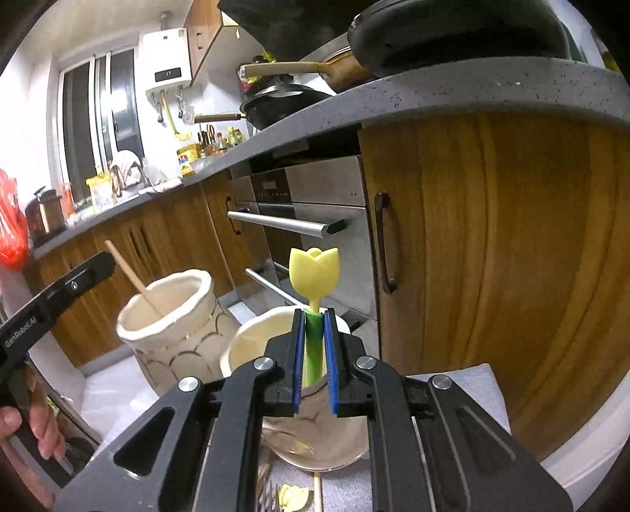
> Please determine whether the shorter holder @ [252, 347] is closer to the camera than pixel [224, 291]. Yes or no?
yes
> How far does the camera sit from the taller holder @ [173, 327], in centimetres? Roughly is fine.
about 12cm
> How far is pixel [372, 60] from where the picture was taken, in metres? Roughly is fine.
about 0.20m
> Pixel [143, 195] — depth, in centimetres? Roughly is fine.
about 92cm
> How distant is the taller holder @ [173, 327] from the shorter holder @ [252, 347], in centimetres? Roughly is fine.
about 6cm
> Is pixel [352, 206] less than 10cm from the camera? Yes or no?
no
